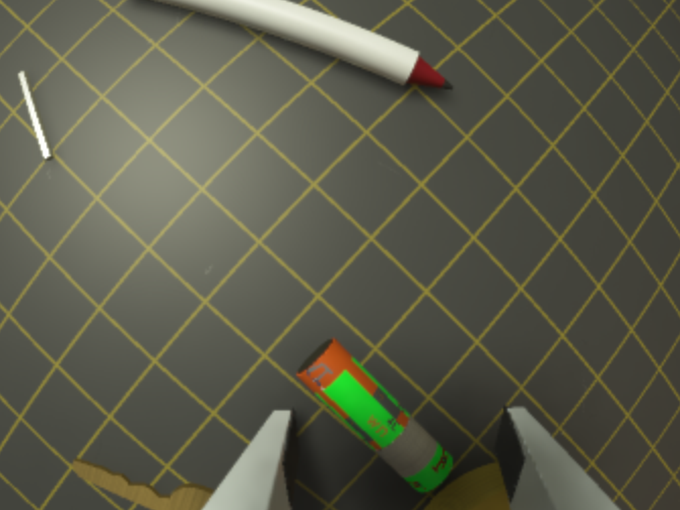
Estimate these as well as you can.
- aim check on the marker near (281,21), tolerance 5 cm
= No
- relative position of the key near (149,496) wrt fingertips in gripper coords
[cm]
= left by 7.2, then down by 1.6, then back by 1.5
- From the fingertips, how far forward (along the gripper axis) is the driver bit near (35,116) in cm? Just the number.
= 2.9
